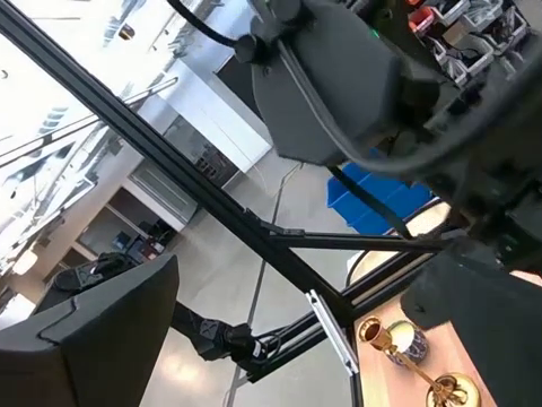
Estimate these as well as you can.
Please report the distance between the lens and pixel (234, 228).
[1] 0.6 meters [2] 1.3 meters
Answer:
[1]
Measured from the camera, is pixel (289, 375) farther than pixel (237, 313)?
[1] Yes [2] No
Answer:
[2]
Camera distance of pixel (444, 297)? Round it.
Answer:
0.1 meters
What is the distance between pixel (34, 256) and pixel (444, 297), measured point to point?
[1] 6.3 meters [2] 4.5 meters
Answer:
[1]
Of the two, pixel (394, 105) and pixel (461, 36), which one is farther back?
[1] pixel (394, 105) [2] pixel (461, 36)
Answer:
[2]
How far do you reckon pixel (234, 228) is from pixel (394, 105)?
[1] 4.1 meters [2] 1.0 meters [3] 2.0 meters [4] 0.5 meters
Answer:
[4]
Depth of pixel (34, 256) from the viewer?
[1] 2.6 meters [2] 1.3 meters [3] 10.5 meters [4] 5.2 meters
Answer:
[4]
